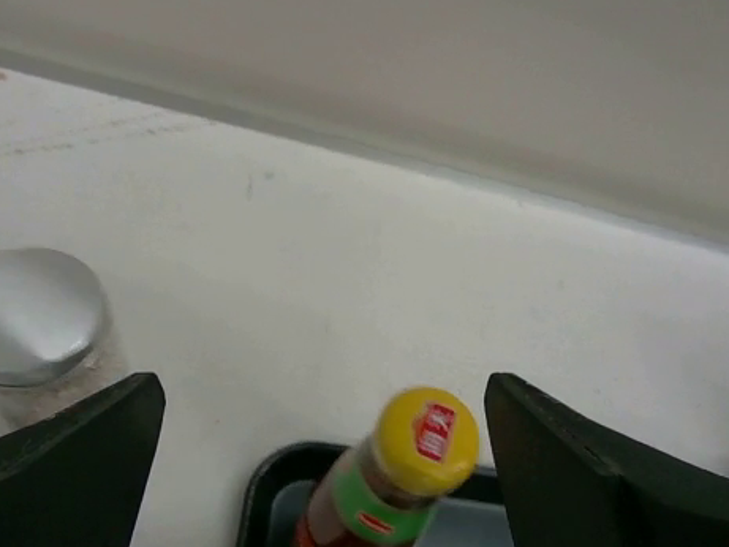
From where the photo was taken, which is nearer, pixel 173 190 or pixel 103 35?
pixel 173 190

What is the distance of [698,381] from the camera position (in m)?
0.465

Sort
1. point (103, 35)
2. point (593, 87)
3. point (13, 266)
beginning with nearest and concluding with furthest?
point (13, 266) < point (593, 87) < point (103, 35)

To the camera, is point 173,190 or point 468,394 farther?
point 173,190

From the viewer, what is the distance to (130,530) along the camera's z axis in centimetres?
12.6

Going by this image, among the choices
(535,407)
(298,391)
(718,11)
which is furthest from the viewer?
(718,11)

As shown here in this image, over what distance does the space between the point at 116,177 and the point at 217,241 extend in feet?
0.314

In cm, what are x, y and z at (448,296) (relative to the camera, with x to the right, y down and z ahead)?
(6.2, 1.8, 46.4)

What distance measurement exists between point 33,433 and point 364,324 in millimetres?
339

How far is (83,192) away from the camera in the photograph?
45.2 cm

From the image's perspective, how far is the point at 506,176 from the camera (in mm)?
558

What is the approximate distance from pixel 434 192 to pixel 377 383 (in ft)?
0.621

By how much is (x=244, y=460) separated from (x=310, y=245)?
17.2 centimetres

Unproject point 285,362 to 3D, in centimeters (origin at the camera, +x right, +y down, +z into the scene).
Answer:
(-5.2, 5.9, 40.4)

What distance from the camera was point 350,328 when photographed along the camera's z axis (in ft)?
1.408

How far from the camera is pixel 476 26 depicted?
1.521 ft

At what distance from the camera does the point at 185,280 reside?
42.5 cm

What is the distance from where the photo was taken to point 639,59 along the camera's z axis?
462 mm

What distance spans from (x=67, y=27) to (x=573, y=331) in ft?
1.585

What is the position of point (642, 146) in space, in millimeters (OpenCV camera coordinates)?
(228, -104, 522)

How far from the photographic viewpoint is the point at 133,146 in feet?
1.599

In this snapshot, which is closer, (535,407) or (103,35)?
(535,407)

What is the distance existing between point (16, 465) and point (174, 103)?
1.610ft
